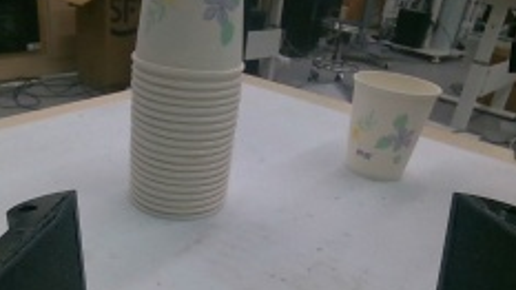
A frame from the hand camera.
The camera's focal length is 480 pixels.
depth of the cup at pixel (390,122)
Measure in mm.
Roughly 394 millimetres.
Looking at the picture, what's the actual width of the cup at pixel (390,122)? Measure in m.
Roughly 0.057 metres.
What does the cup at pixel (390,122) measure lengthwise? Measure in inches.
Roughly 3.9 inches.
